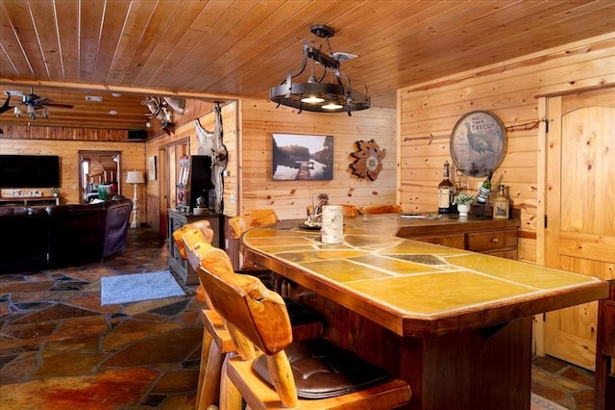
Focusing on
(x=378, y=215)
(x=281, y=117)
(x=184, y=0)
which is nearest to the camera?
(x=184, y=0)

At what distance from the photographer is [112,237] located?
7.18 m

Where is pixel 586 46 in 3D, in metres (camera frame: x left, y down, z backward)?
(-1.99, -1.13, -3.14)

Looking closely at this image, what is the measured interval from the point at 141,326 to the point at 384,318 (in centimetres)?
348

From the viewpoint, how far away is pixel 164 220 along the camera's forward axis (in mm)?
9703

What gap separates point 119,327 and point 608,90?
433 cm

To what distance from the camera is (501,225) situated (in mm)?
3561

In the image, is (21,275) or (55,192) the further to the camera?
(55,192)

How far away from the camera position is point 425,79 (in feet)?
14.7

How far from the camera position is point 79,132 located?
440 inches

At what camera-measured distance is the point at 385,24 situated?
286 cm

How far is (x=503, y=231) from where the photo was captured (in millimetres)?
3574

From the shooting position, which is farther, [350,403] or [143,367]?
[143,367]

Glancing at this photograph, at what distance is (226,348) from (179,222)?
14.8ft

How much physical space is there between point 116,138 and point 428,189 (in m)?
9.42

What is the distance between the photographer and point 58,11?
2.63 metres

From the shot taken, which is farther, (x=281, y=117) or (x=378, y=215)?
(x=281, y=117)

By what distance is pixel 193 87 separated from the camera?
4832 mm

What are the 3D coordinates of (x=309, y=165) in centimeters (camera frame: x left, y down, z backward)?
(-3, -52, -579)

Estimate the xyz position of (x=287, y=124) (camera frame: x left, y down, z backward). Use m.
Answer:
(0.25, -1.03, -5.64)

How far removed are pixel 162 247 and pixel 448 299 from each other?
25.7 ft

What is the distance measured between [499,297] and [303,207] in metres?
4.68

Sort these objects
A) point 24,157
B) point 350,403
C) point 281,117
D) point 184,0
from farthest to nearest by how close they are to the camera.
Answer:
point 24,157
point 281,117
point 184,0
point 350,403
